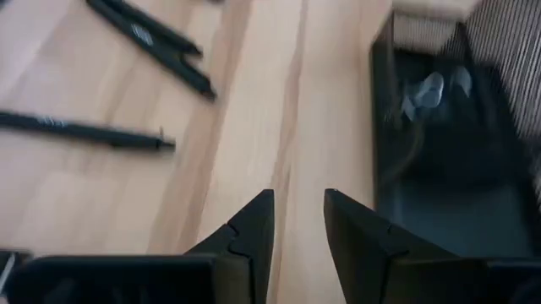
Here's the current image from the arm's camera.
Can you tell me which is farther away, pixel x=237, y=236 or pixel x=106, y=132? Answer: pixel x=106, y=132
Pixel x=254, y=24 vs pixel x=417, y=199, which is nearer the lens? Answer: pixel x=417, y=199
what depth is pixel x=492, y=171 at
In inches, please. Round it. Answer: 7
Verify: pixel x=446, y=71 has smaller depth from the camera than pixel x=270, y=166. True or false? Answer: false
